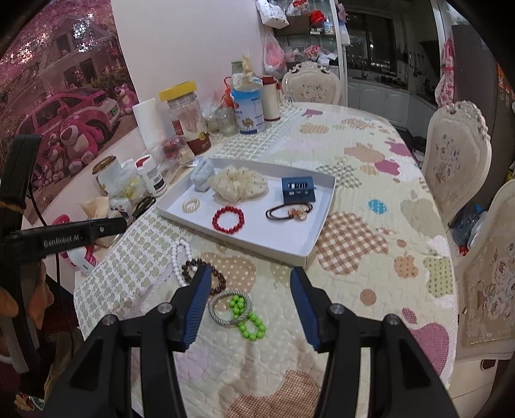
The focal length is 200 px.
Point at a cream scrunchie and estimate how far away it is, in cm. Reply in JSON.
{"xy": [235, 185], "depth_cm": 39.1}
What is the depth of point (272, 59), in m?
1.119
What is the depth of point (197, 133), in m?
0.583
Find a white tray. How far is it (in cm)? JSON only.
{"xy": [286, 241], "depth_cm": 31.2}
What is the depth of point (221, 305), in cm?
25.8
